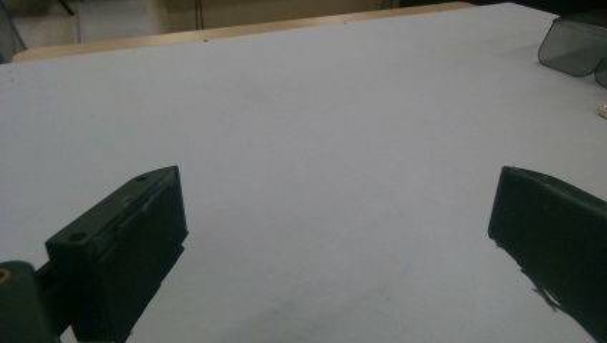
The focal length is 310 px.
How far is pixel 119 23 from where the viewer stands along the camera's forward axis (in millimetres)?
1684

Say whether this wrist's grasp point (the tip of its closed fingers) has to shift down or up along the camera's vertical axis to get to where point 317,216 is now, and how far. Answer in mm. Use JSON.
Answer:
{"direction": "down", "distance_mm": 23}

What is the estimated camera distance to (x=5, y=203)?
0.165 metres

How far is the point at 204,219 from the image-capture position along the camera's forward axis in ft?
0.541

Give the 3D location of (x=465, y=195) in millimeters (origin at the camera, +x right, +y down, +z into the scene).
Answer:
(100, 14, 190)

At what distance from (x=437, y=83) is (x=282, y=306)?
10.73 inches

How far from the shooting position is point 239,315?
0.419 ft

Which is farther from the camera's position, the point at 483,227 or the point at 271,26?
the point at 271,26

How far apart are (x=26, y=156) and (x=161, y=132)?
8.0 centimetres

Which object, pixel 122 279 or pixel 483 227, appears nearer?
pixel 122 279

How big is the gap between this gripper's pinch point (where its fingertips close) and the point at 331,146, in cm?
11.2

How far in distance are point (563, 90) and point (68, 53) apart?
0.544 meters

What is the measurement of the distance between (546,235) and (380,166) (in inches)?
5.33

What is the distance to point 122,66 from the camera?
0.990ft

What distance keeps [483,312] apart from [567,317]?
37mm

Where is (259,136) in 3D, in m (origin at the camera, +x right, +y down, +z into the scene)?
(-0.031, -0.025, 0.226)

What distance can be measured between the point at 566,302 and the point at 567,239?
14mm

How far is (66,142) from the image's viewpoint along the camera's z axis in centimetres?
20.8

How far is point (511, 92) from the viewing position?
0.305m

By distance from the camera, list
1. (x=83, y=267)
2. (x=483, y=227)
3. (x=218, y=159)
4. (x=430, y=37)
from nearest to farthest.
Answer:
1. (x=83, y=267)
2. (x=483, y=227)
3. (x=218, y=159)
4. (x=430, y=37)

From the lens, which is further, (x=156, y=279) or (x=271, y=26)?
(x=271, y=26)

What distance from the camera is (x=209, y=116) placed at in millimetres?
242

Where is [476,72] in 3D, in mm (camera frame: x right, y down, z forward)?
(190, -110, 340)

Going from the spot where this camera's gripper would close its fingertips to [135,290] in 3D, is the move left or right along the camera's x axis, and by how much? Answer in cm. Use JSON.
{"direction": "left", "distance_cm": 4.6}

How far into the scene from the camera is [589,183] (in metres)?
0.203

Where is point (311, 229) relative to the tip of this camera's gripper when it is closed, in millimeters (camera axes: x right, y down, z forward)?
(-6, 28, 52)

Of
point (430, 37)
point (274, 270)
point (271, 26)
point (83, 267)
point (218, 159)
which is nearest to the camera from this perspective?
point (83, 267)
